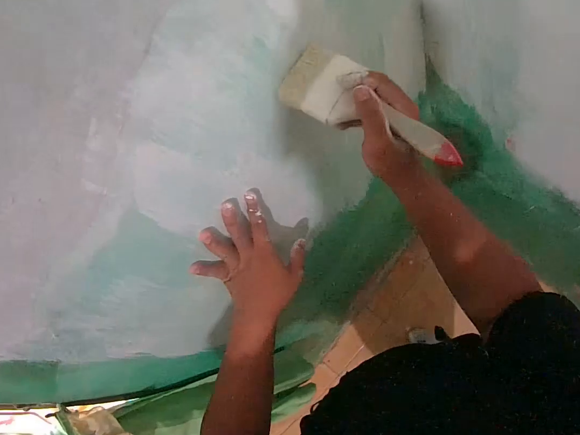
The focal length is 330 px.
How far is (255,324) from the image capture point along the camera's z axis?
1.230 ft

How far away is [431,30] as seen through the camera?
0.486 metres

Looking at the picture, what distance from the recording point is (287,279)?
0.400 metres

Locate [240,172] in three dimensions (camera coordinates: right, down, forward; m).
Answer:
(-0.053, -0.049, 0.357)

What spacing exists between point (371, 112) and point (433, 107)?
21.47 inches

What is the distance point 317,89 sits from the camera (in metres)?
0.308

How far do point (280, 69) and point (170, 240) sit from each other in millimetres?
209

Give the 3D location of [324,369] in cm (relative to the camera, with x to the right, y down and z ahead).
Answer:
(16.0, 65.2, 132.3)

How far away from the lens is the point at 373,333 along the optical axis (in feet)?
4.496

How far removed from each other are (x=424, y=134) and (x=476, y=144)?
1.941ft

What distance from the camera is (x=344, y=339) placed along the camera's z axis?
143.2cm

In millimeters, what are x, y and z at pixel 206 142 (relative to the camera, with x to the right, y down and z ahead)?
(-76, -70, 294)

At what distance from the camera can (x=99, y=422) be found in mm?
329

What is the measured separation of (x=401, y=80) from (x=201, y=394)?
66.9 centimetres

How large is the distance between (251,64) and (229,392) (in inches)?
14.39

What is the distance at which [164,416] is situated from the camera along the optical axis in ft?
1.419

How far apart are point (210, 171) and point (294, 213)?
204 mm

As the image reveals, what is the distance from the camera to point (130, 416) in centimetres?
39.3
